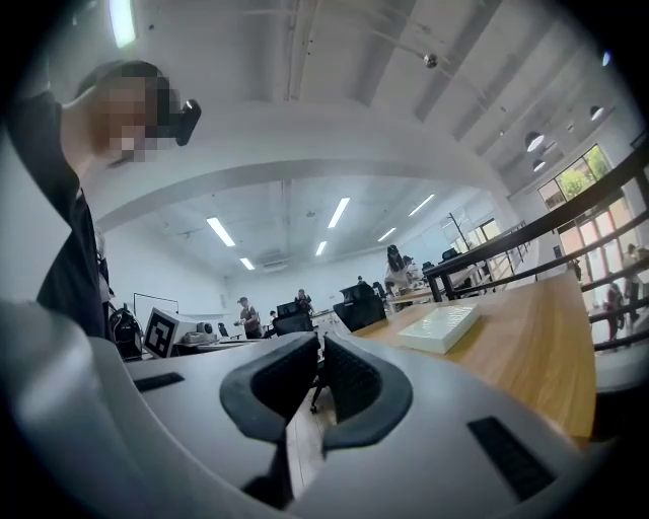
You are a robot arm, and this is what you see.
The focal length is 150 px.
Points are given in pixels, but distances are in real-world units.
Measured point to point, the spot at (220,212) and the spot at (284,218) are 5.7 feet apart.
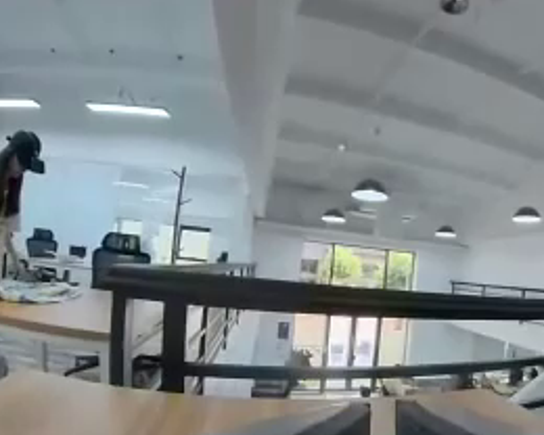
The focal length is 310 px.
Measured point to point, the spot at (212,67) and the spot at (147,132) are 5.8 feet apart.
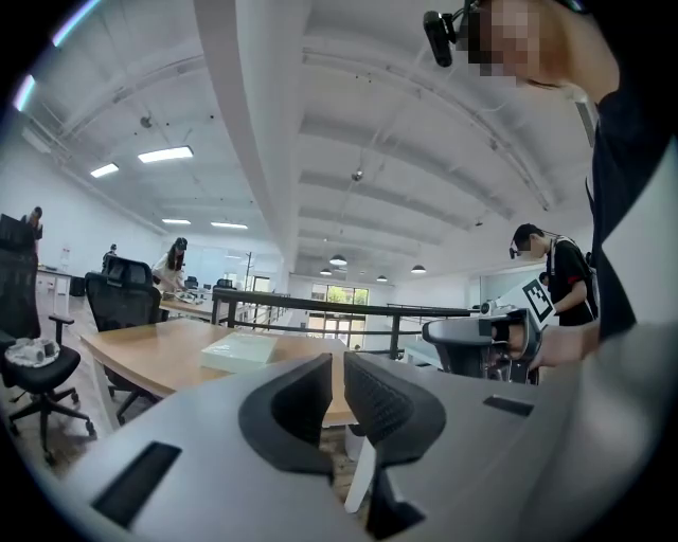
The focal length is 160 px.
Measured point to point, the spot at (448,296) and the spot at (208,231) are 32.4 feet apart.
